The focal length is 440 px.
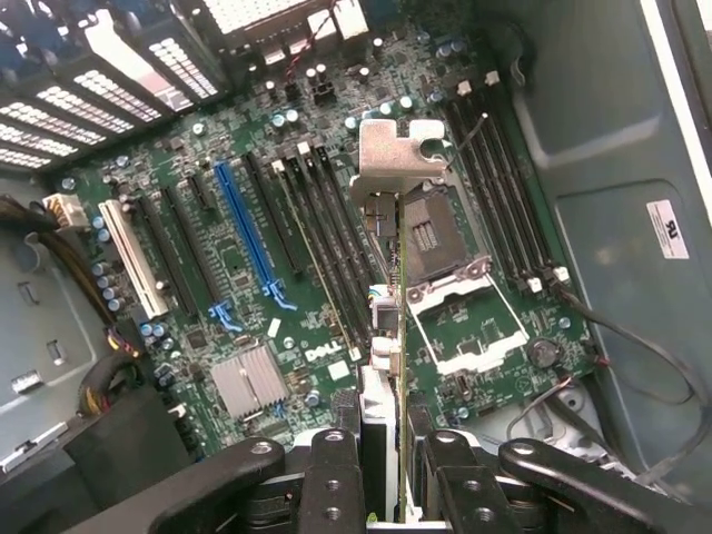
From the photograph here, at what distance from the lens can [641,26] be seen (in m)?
0.183

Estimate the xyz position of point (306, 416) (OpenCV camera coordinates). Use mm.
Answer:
(-36, 108, 326)

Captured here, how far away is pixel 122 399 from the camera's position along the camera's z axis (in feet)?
0.870

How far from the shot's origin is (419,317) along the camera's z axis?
314 millimetres

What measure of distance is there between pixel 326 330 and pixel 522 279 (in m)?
0.143

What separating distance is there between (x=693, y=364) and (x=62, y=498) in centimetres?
32.3

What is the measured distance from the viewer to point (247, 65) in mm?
294

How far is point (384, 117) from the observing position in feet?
1.008

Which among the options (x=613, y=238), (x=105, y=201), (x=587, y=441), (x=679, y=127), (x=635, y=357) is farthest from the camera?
(x=587, y=441)

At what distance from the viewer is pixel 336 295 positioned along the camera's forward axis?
1.030 feet

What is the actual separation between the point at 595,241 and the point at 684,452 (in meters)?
0.129

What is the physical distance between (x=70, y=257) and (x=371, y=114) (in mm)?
227

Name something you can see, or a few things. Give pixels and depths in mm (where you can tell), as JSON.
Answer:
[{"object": "gpu", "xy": [392, 322]}, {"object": "green motherboard", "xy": [249, 284], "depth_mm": 317}]

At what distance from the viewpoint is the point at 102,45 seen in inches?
7.85

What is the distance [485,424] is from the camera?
33.8cm

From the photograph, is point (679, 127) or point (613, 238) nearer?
point (679, 127)

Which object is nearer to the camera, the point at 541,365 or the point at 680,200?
the point at 680,200

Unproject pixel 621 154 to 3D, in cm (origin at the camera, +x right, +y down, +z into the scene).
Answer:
(13.8, -6.1, 22.5)
